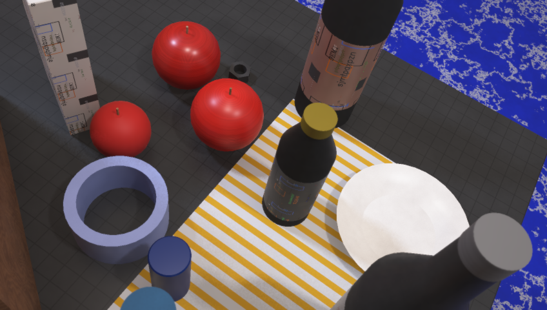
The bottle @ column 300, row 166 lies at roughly 46 centimetres from the camera.
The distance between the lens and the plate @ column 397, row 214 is 59 centimetres.
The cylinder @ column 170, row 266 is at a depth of 44 centimetres.
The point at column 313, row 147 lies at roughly 45 centimetres from the camera.
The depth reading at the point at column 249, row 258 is 54 centimetres.
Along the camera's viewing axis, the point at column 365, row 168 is 60 centimetres out.
